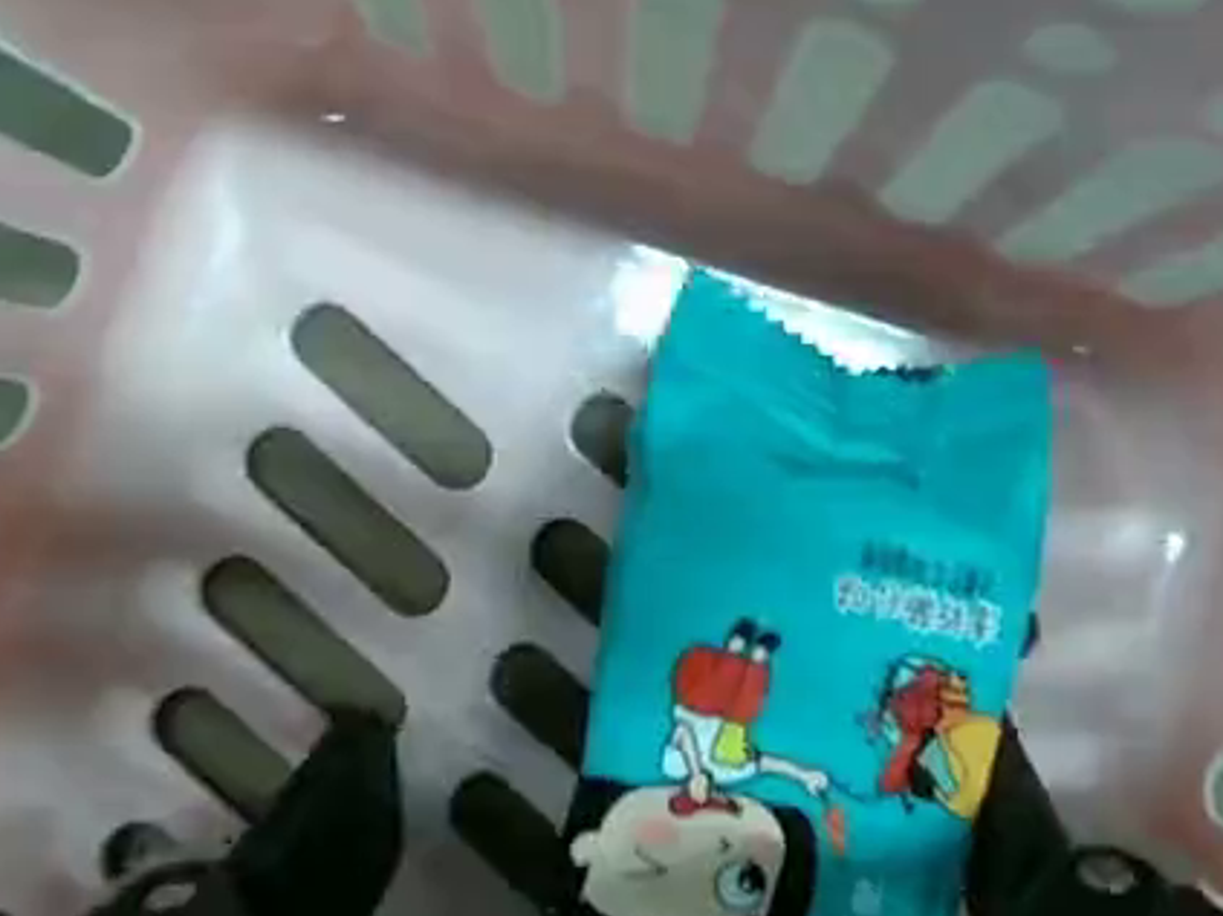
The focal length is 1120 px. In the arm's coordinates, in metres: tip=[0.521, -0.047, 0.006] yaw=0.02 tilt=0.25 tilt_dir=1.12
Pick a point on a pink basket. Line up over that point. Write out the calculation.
Pink basket: at (33, 264)
Where the gripper would land: (682, 731)
Gap right in the image ≈ -0.077 m
Gap up in the image ≈ 0.061 m
Image right, in the arm's axes = (cos(yaw), sin(yaw)) = (cos(0.02), sin(0.02)) = (1.000, 0.020)
Image up, in the arm's axes = (-sin(yaw), cos(yaw)) = (-0.020, 1.000)
Move = gap right * image right + gap up * image up = -0.077 * (1.000, 0.020) + 0.061 * (-0.020, 1.000) = (-0.078, 0.059) m
Target = tip + move = (0.521, -0.047) + (-0.078, 0.059) = (0.443, 0.012) m
Distance to move = sqrt((-0.078)^2 + 0.059^2) = 0.098 m
Lined up before the move (within 0.02 m)? 0.098 >= 0.02, so no
